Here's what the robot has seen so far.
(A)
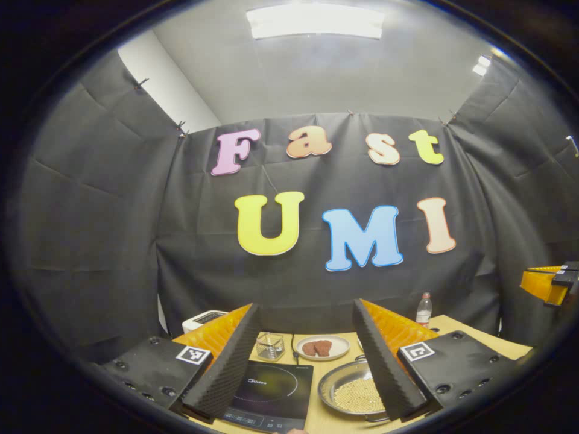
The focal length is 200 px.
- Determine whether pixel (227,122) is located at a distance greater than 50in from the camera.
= Yes.
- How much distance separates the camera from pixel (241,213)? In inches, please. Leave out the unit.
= 37.9
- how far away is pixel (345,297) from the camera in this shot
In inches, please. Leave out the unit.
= 30.5
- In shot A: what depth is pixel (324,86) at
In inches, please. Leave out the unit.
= 74.9
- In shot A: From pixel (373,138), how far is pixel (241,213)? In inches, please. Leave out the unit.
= 35.1
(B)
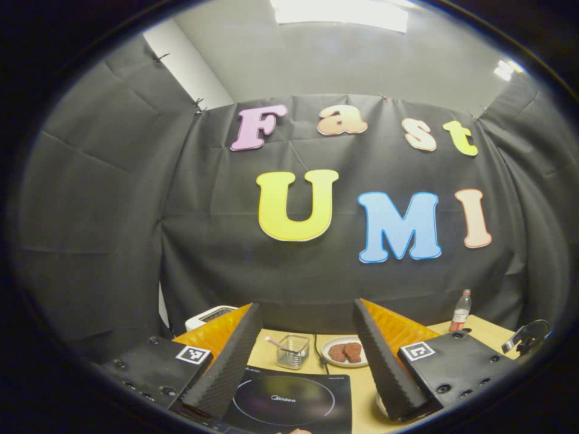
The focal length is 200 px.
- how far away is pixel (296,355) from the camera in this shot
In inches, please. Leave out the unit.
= 17.0
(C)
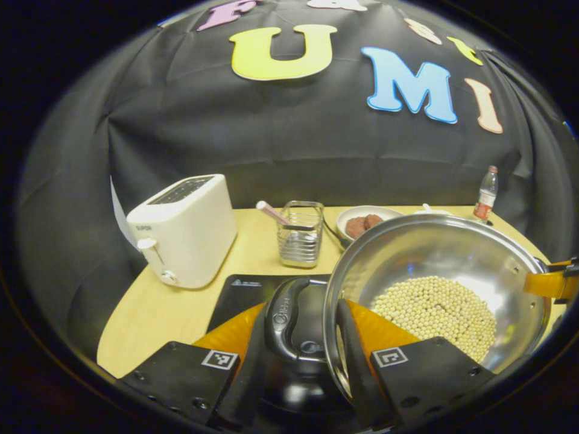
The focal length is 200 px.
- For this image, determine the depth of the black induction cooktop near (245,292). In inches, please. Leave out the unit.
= 11.4
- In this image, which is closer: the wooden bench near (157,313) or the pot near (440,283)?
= pot
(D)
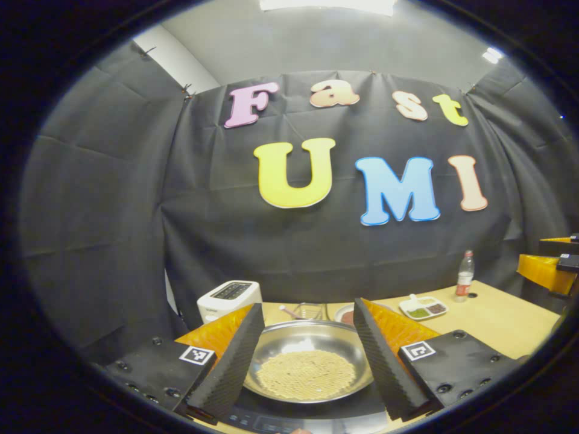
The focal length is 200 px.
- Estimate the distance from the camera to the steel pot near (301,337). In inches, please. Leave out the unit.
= 14.6
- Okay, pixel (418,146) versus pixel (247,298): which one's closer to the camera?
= pixel (247,298)
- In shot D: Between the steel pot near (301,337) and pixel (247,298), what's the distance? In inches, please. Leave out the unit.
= 8.3
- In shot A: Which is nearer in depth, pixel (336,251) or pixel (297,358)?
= pixel (297,358)
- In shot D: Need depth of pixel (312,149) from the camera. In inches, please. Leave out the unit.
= 31.3
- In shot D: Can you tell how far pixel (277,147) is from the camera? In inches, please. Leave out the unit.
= 32.4
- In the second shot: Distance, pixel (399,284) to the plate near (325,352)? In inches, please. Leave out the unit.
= 16.1
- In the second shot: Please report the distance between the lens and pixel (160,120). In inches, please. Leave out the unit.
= 30.3
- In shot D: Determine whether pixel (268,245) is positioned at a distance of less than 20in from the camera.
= No.
